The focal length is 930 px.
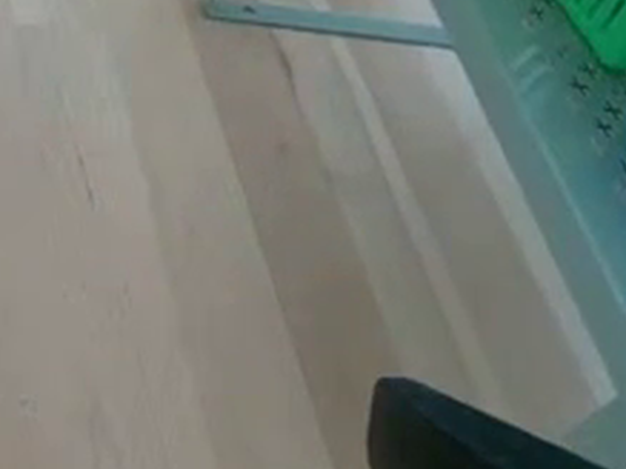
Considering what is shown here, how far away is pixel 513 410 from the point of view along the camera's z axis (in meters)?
0.424

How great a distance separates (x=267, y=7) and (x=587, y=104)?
0.866ft

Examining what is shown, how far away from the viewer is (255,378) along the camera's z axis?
37.3cm

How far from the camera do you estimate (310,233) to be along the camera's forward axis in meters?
0.434

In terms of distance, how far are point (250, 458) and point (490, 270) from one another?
173 mm

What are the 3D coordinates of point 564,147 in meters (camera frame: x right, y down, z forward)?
(0.065, -0.023, 0.276)

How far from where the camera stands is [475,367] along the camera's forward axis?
43.0 centimetres

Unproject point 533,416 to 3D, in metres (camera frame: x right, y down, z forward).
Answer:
(0.090, 0.078, 0.428)

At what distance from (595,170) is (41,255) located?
202 mm

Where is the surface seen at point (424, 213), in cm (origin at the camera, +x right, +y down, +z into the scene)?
(5.0, -1.0, 47.7)

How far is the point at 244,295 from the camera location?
1.297 ft

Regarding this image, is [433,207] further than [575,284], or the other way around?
[433,207]

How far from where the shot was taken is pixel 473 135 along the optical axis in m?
0.531

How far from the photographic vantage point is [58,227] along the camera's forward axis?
1.224 feet

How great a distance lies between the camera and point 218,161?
0.437 meters

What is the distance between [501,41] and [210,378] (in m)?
0.161

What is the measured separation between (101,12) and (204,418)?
225 mm

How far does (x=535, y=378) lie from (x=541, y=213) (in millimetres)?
187

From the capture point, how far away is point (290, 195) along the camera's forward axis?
0.444 metres
